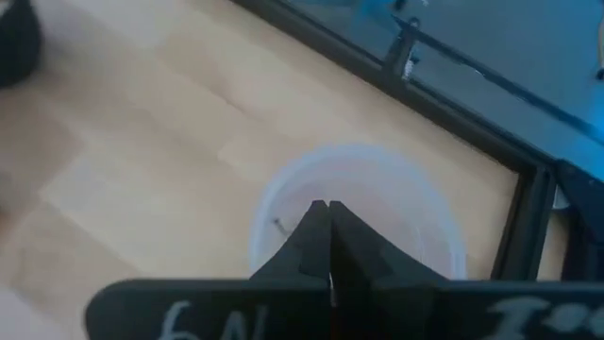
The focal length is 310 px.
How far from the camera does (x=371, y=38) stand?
28.8cm

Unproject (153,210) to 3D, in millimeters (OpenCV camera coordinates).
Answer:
(-103, 29, 211)

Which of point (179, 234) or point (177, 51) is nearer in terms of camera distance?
point (179, 234)

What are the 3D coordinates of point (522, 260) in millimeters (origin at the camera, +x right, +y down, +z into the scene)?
(165, 68, 225)

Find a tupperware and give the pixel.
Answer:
(282, 204)

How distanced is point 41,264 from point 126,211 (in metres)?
0.055

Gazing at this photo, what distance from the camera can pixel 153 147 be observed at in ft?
0.754

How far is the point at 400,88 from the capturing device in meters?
0.276

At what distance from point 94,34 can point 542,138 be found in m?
0.408

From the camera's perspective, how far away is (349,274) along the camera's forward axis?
0.073 m

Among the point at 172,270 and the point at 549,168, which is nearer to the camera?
the point at 172,270

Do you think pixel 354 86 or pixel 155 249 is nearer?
pixel 155 249

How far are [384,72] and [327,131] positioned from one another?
78 millimetres

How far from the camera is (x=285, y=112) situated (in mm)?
261

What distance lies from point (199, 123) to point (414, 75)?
0.637ft

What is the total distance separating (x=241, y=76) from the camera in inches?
10.59

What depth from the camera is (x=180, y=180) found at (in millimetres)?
223

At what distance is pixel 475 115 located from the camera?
0.271 metres
